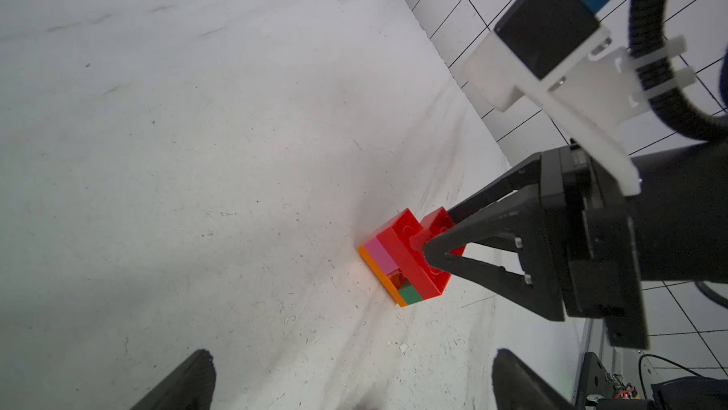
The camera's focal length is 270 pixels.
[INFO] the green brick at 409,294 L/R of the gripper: right
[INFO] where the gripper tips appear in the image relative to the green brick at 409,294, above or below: below
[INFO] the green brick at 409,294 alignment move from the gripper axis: 4.9cm to the right, then 7.7cm down
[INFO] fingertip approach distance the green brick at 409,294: 11.2cm
